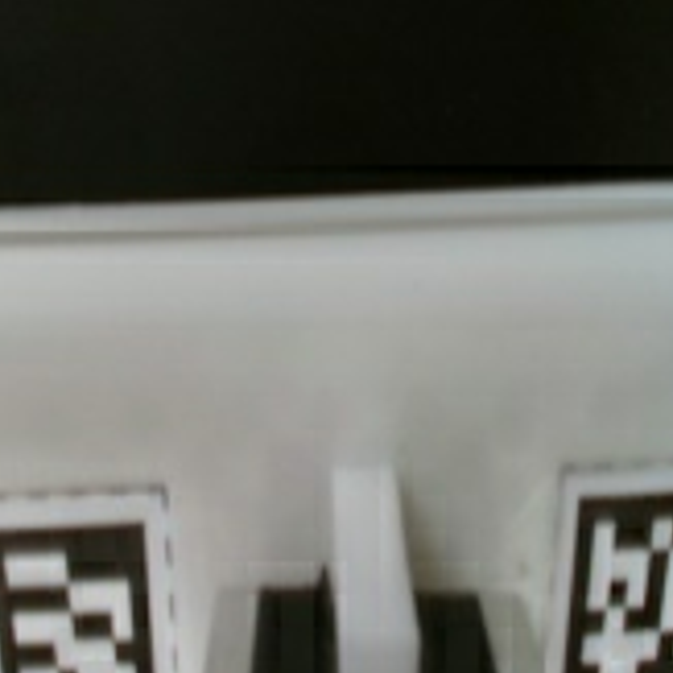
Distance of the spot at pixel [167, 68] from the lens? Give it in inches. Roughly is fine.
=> Around 5 in.
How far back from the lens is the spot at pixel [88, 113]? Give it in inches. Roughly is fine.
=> 5 in from the camera.
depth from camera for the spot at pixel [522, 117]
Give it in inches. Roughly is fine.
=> Its depth is about 5 in.
